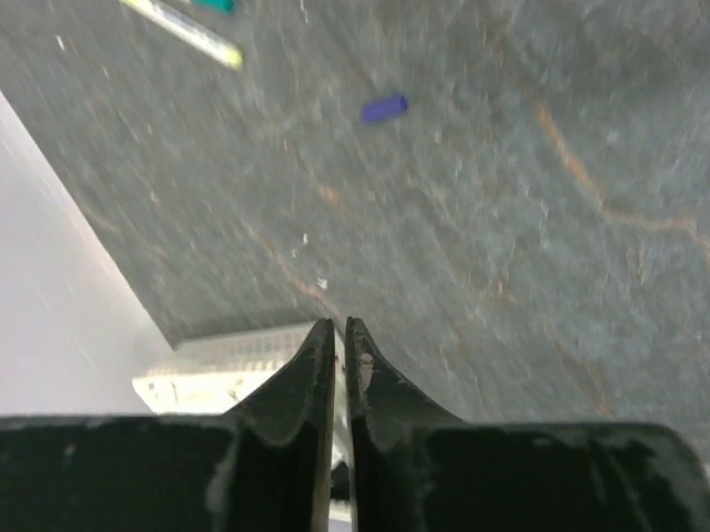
L/R offset from the fingertips to the purple cap: 0.027 m to the right
the purple cap depth along approach from the jaw tips: 0.197 m
